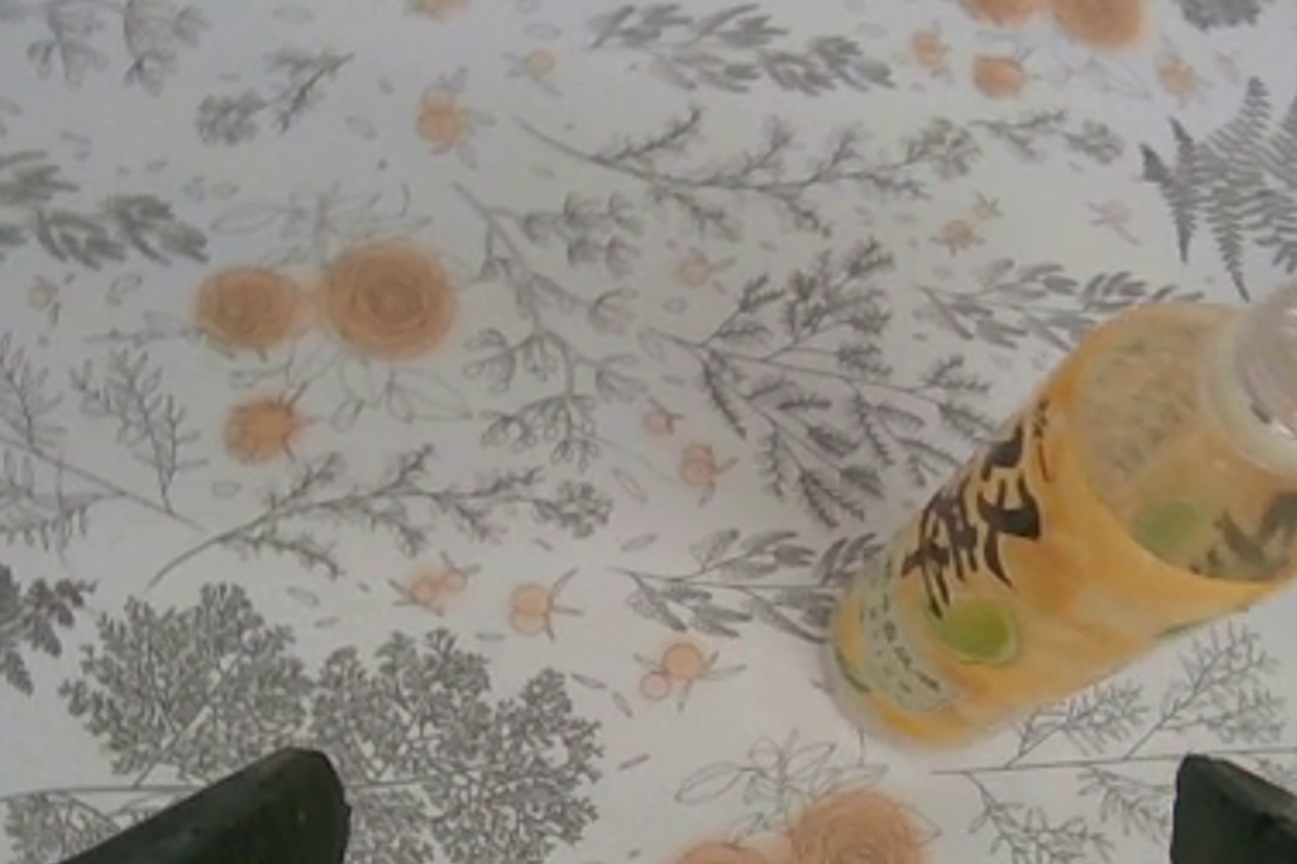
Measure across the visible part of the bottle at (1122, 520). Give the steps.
Actual span ≈ 5.6 cm
Opposite edges: (1052, 379), (1178, 631)
Span in pixels = √((1178 - 1052)² + (631 - 379)²) = 282 px
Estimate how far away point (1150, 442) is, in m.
0.242
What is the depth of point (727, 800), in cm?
39.2
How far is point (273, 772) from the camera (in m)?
0.136
